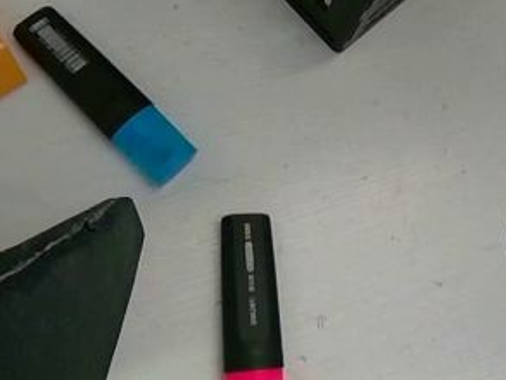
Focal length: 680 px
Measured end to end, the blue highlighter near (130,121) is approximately four inches.
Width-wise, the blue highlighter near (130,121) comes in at one inch.
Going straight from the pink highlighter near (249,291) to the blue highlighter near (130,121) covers four inches.
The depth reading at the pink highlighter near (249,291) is twelve inches.
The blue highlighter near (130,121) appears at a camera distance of thirteen inches.
